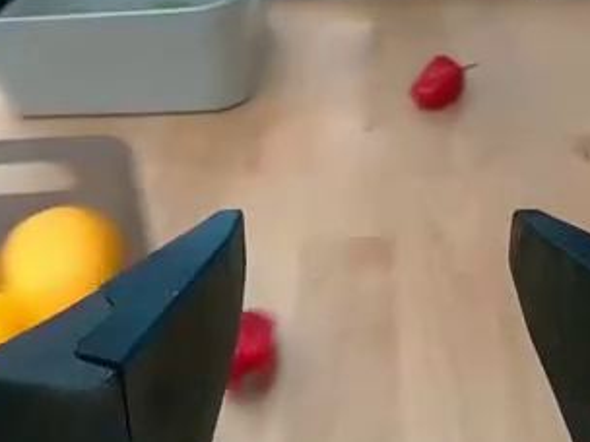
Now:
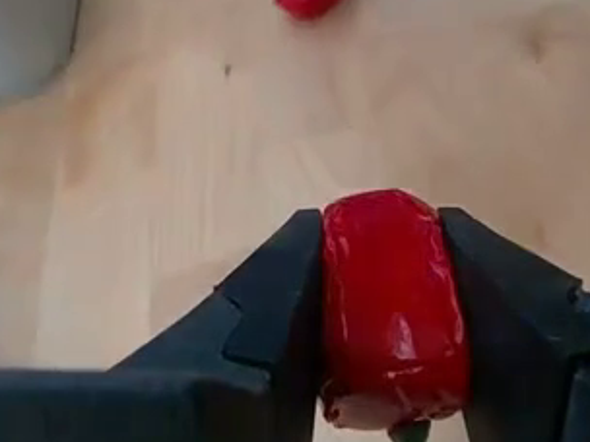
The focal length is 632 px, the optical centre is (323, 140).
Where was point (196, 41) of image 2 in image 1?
[346, 106]
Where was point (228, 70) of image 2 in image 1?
[366, 128]
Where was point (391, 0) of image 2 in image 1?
[489, 109]
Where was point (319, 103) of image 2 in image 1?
[432, 158]
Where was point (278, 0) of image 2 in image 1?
[413, 90]
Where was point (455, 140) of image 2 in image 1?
[526, 196]
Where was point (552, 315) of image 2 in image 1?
on the gripper
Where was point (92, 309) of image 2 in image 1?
[255, 248]
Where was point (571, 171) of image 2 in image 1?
out of view
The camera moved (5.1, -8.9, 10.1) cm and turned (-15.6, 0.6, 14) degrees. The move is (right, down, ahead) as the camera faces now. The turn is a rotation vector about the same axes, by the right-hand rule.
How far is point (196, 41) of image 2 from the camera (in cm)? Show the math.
In image 1: (346, 106)
Lens distortion: small
Corrected for the turn = (346, 106) rotated by (15.6, -0.6, -14) degrees = (309, -76)
Disparity in y = -76 − 41 = -117 px
Pixels from centre = -76 − 140 = -216 px
Depth = (focal length × move down − pixels from centre × move ahead) / disparity = (632 × (-8.9) − (-216) × 10.1) / (-117) = (-5624.8 − (-2181.6)) / (-117) = -3443.2 / (-117) = 29.4 cm
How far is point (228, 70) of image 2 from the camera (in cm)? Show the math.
In image 1: (366, 128)
Lens distortion: small
Corrected for the turn = (366, 128) rotated by (15.6, -0.6, -14) degrees = (335, -58)
Disparity in y = -58 − 70 = -128 px
Pixels from centre = -58 − 140 = -198 px
Depth = (focal length × move down − pixels from centre × move ahead) / disparity = (632 × (-8.9) − (-198) × 10.1) / (-128) = (-5624.8 − (-1999.8)) / (-128) = -3625 / (-128) = 28.3 cm
